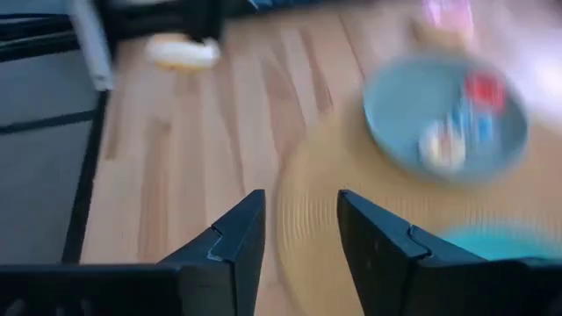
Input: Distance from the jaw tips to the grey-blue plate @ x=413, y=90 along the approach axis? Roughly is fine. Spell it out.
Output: Twenty-nine centimetres.
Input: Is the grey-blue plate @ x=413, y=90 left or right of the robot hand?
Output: Right.
